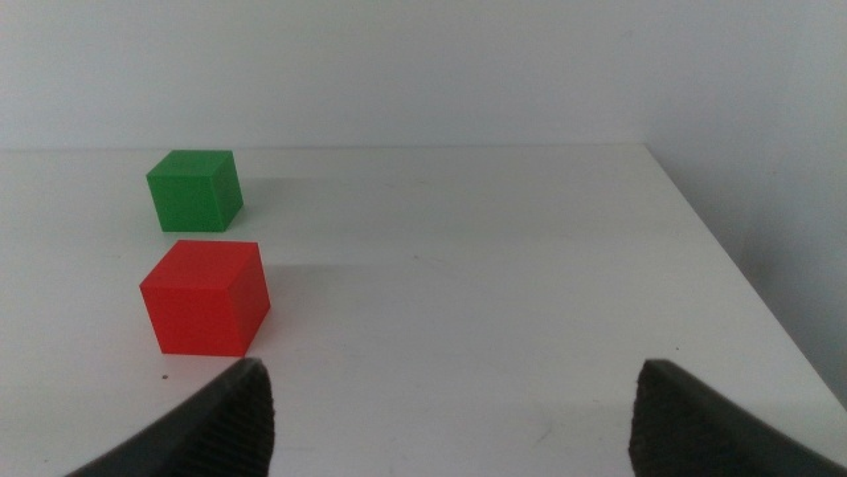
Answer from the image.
- what's the side-to-side gap from the fingers to the green cube at pixel (195,190)
(Unit: millimetres)
= 189 left
- What's the horizontal offset of the red cube at pixel (204,286) from the tool tip in this view in millimetres?
= 133 left
- Would the hand remain short of the red cube at pixel (204,286) following a 300 mm forward move along its axis?
= no
- Robot, how far forward along the gripper's axis is the green cube at pixel (195,190) from your fingertips in millimetres? Just the number.
= 358
